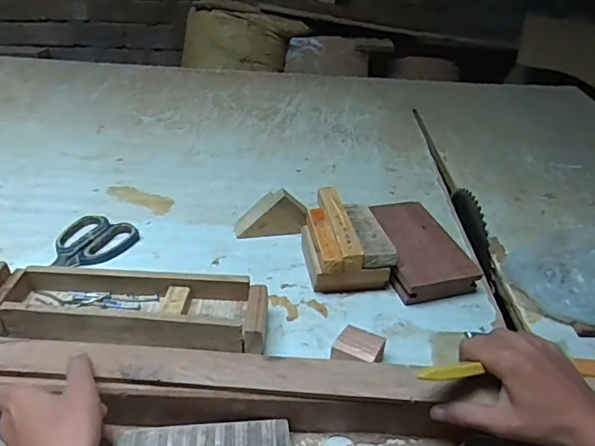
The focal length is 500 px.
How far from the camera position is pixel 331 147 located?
91.5 centimetres

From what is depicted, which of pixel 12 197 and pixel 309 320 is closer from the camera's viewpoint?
pixel 309 320

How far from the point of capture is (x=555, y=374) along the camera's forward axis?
373 mm

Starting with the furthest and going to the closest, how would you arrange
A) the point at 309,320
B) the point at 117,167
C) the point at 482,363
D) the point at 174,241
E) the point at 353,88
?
the point at 353,88 > the point at 117,167 > the point at 174,241 > the point at 309,320 > the point at 482,363

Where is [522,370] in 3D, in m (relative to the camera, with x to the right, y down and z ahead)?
(0.169, 0.111, 0.375)

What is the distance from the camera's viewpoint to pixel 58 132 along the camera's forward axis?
899 millimetres

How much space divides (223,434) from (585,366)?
0.364 m

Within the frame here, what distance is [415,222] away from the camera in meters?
0.644

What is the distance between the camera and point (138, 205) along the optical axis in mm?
716

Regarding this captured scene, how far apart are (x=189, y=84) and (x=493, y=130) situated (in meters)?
0.669

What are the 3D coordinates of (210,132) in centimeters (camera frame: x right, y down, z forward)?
(-16.3, -16.8, 93.2)

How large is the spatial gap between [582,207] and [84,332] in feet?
2.373

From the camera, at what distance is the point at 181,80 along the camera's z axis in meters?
1.155

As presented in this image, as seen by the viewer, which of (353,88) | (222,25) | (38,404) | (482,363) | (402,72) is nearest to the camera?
(38,404)

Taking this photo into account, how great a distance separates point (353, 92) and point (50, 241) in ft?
2.547

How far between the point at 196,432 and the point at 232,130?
64.8 cm

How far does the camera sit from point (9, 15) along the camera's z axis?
187.9 centimetres

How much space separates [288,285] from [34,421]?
0.309m

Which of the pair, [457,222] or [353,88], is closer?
[457,222]

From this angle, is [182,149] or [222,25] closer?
[182,149]

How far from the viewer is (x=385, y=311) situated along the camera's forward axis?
55.7cm

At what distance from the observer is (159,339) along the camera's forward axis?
1.571 ft

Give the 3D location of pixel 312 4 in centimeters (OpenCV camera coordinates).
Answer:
(5.9, -84.2, 192.9)
